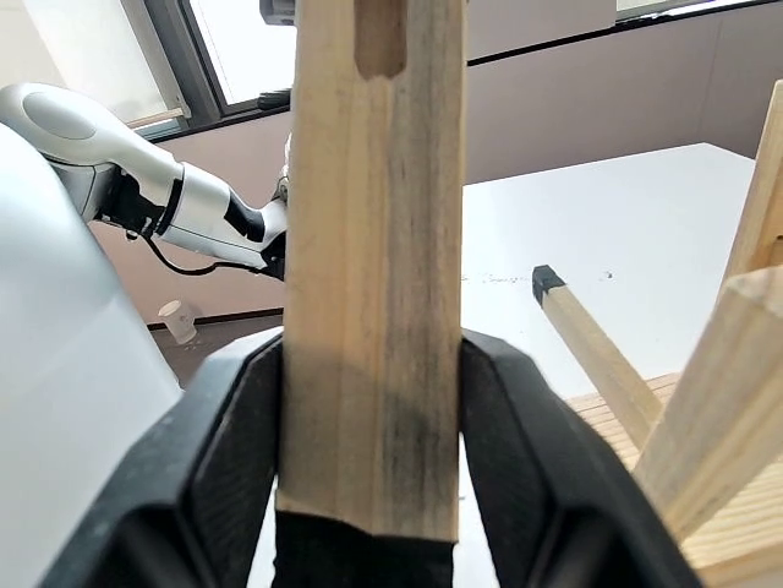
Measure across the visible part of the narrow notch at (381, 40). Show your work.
Physical size: about 1.3 cm
Opposite edges: (354, 40), (405, 40)
Size in the image = 405 - 354 = 51 px
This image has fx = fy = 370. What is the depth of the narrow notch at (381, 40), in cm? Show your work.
Depth = focal length * physical size / size in the image = 370 * 1.3 / 51 = 9.4 cm
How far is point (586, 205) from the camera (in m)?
0.659
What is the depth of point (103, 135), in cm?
29.2
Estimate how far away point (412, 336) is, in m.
0.086
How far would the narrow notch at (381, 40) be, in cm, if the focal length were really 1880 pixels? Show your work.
Depth = focal length * physical size / size in the image = 1880 * 1.3 / 51 = 47.9 cm
